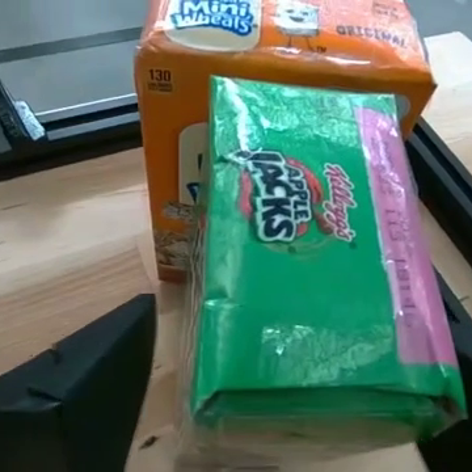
up or down in the cam view to aim at the orange box at (316,43)
The gripper should go up.
What about the green cereal box at (324,366), within 10 centimeters of the jaw tips?
Yes
How big is the sideways gap from the hand to the orange box at (316,43), and which way, in cm? Round it.
1 centimeter right.
